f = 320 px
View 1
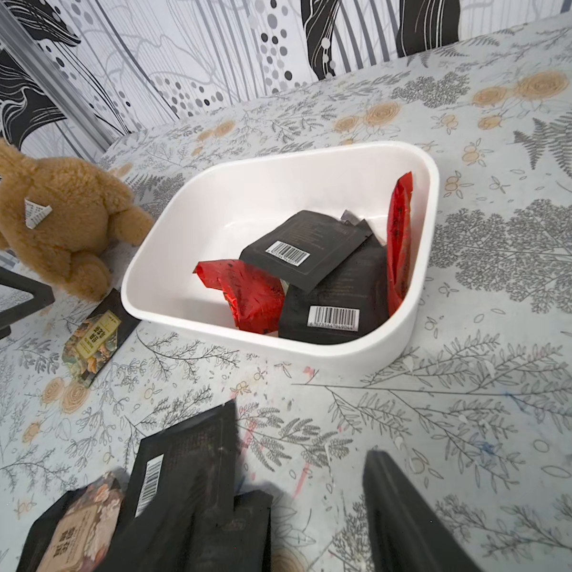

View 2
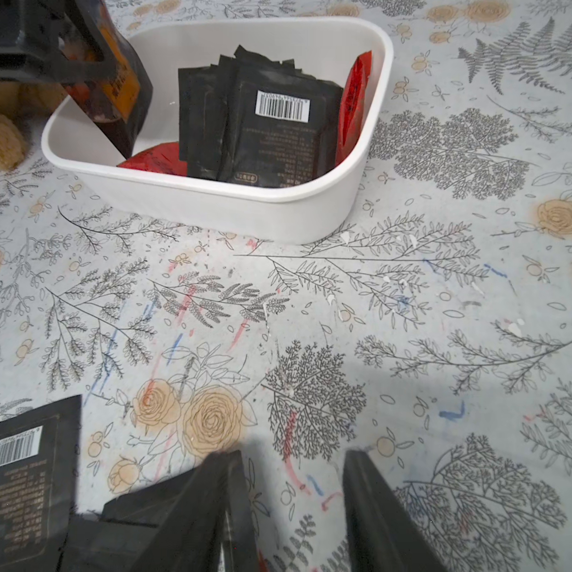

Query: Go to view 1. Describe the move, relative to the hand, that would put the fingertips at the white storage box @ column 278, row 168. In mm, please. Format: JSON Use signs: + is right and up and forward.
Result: {"right_mm": -9, "up_mm": 47, "forward_mm": 245}
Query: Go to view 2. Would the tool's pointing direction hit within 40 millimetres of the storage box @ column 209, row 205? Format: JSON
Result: {"estimate": false}
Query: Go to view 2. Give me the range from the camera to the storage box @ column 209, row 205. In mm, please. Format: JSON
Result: {"estimate_mm": 208}
